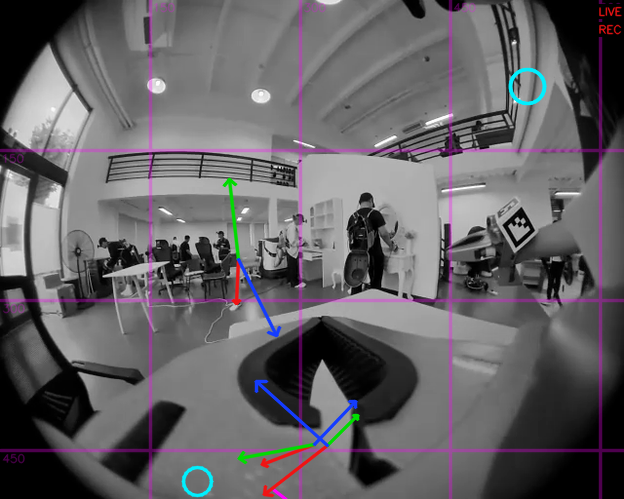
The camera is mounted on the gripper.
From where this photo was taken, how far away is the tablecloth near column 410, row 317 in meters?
0.45
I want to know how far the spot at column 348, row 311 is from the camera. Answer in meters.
0.55
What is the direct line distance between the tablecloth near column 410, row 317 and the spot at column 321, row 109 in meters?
7.00
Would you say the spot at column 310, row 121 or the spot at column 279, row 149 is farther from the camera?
spot at column 279, row 149
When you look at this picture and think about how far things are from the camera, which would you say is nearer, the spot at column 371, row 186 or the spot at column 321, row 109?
spot at column 371, row 186
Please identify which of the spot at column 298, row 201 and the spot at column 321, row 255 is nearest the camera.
spot at column 321, row 255
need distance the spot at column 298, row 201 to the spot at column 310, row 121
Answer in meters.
3.55
